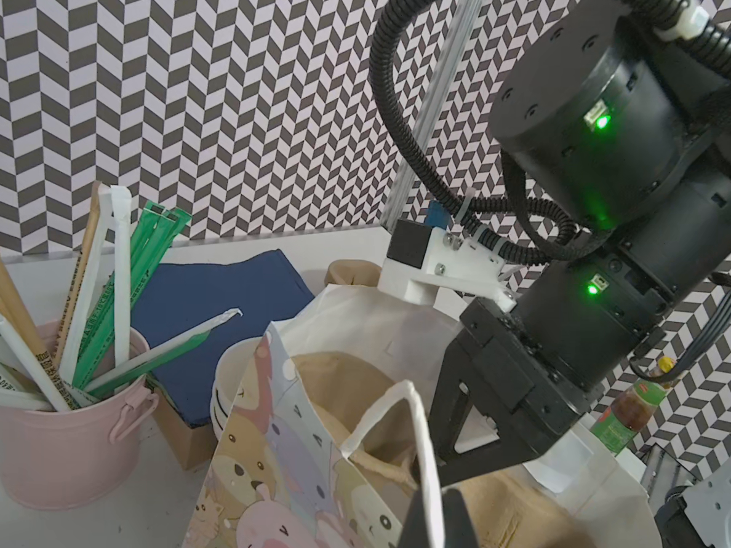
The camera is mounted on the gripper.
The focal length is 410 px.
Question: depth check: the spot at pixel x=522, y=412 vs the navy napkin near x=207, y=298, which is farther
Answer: The navy napkin near x=207, y=298 is further away.

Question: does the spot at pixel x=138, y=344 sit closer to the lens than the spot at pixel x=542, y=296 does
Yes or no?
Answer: No

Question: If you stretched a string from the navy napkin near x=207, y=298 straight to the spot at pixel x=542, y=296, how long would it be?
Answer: Looks like 433 mm.

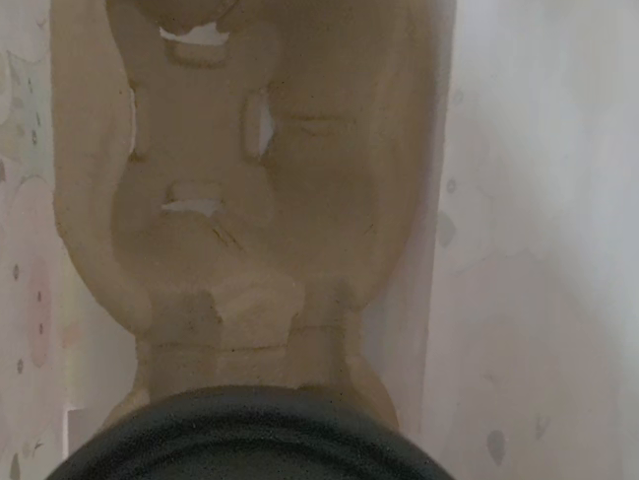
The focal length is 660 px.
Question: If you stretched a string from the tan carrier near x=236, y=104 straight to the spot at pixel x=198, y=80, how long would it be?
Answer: Looks like 14 mm.

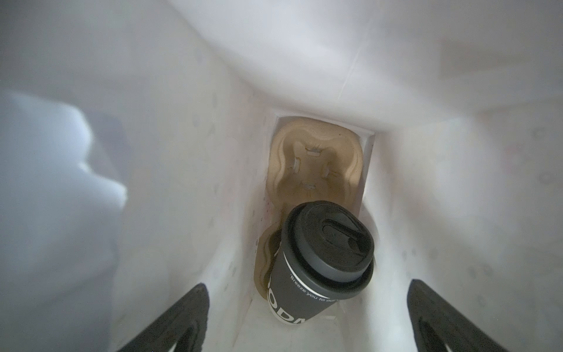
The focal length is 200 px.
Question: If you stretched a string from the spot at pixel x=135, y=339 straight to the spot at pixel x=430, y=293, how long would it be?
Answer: Looks like 107 mm.

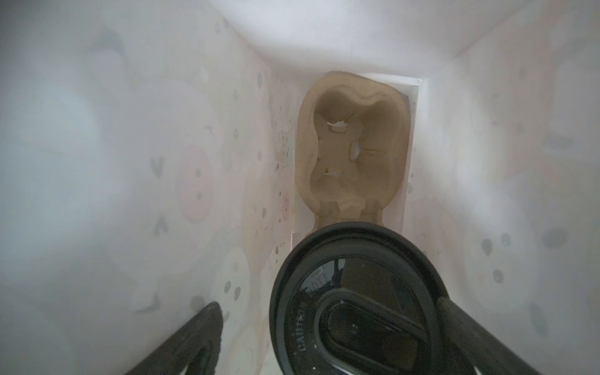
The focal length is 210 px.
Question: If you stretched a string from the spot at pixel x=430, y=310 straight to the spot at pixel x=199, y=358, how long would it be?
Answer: Looks like 97 mm.

